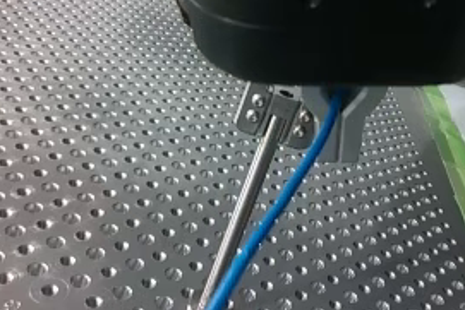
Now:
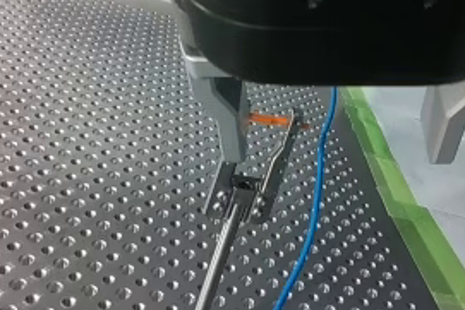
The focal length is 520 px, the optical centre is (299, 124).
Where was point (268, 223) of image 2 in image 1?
[324, 205]
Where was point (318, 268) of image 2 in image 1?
[375, 260]
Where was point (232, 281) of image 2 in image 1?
[273, 253]
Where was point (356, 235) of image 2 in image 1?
[424, 237]
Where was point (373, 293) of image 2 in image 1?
[439, 300]
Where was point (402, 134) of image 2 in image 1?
out of view
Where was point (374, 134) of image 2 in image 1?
[457, 146]
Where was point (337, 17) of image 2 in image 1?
on the gripper
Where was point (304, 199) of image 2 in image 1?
[369, 191]
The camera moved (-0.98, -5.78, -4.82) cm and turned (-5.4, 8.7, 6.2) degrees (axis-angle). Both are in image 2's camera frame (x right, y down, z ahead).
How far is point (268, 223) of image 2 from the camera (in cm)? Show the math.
In image 1: (324, 205)
Lens distortion: small
With the camera's turn undone = (324, 205) rotated by (5.4, -8.7, -6.2) degrees = (251, 157)
Disparity in y = 157 − 223 = -66 px
Pixels from centre = 157 − 124 = 33 px
Depth = (focal length × move down − pixels from centre × move ahead) ÷ disparity = (520 × (-5.78) − 33 × (-4.82)) ÷ (-66) = (-3005.6 − (-159.06)) ÷ (-66) = -2846.54 ÷ (-66) = 43.1 cm
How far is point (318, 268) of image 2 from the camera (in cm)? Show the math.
In image 1: (375, 260)
Lens distortion: small
With the camera's turn undone = (375, 260) rotated by (5.4, -8.7, -6.2) degrees = (306, 203)
Disparity in y = 203 − 268 = -65 px
Pixels from centre = 203 − 124 = 79 px
Depth = (focal length × move down − pixels from centre × move ahead) ÷ disparity = (520 × (-5.78) − 79 × (-4.82)) ÷ (-65) = (-3005.6 − (-380.78)) ÷ (-65) = -2624.82 ÷ (-65) = 40.4 cm
